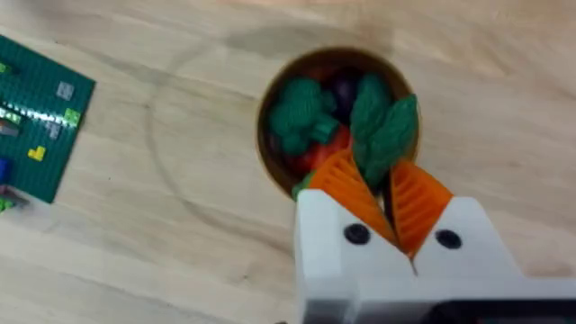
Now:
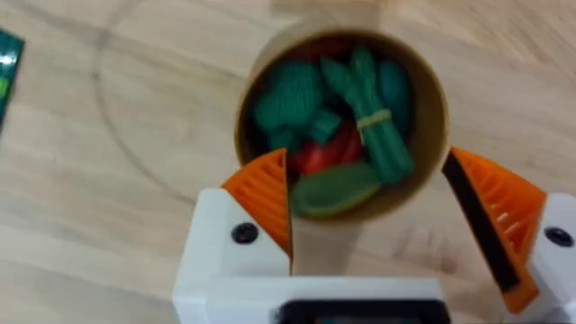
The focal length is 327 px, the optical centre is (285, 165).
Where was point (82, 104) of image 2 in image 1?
[134, 129]
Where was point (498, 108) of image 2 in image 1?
[475, 112]
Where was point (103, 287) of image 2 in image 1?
[145, 289]
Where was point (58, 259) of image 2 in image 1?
[108, 264]
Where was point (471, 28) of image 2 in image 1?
[442, 50]
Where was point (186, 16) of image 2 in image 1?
[216, 57]
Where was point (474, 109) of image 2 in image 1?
[455, 114]
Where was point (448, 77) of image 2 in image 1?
[429, 90]
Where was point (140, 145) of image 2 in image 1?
[179, 160]
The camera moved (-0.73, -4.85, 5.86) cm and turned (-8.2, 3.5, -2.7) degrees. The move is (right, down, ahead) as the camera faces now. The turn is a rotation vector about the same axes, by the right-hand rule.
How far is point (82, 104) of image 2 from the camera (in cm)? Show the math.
Same point in image 1: (134, 129)
Lens distortion: small
With the camera's turn undone = (134, 129) rotated by (8.2, -3.5, 2.7) degrees = (107, 71)
Shift in y = 71 − 104 = -33 px
Pixels from centre = 71 − 165 = -94 px
Depth = (focal length × move down − pixels from centre × move ahead) ÷ shift = (327 × (-4.85) − (-94) × 5.86) ÷ (-33) = (-1585.95 − (-550.84)) ÷ (-33) = -1035.11 ÷ (-33) = 31.4 cm
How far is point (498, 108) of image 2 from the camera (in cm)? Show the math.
Same point in image 1: (475, 112)
Lens distortion: small
With the camera's turn undone = (475, 112) rotated by (8.2, -3.5, 2.7) degrees = (458, 74)
Shift in x = 458 − 498 = -40 px
Pixels from centre = 458 − 285 = 173 px
Depth = (focal length × move right − pixels from centre × move ahead) ÷ shift = (327 × (-0.73) − 173 × 5.86) ÷ (-40) = (-238.71 − 1013.78) ÷ (-40) = -1252.49 ÷ (-40) = 31.3 cm
